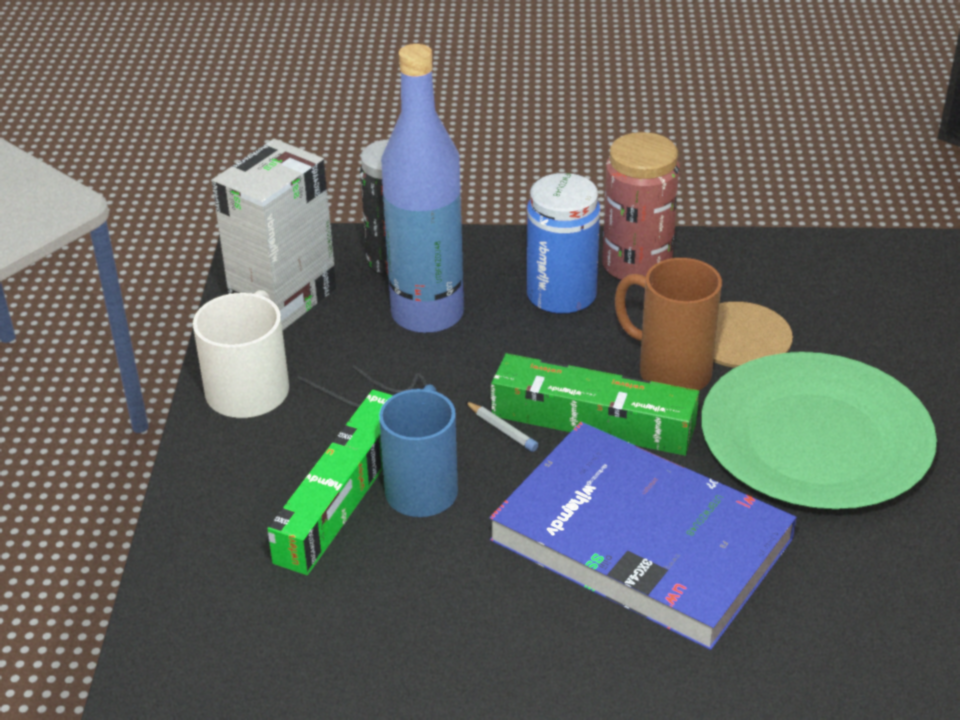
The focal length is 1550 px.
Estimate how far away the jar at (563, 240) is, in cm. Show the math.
Real span ≈ 14.4 cm
Endpoints: (563, 173), (563, 313)
Apparent span = 313 − 173 = 140 px
Depth = focal length × real span ÷ apparent span = 1550 × 14.4 ÷ 140 = 159.4 cm
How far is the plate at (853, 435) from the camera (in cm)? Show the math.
Real span ≈ 21.4 cm
Endpoints: (702, 410), (935, 449)
Apparent span = √((935 − 702)² + (449 − 410)²) = 236 px
Depth = focal length × real span ÷ apparent span = 1550 × 21.4 ÷ 236 = 140.6 cm
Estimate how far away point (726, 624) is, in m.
1.289
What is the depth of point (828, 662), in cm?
125.8
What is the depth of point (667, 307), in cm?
145.0
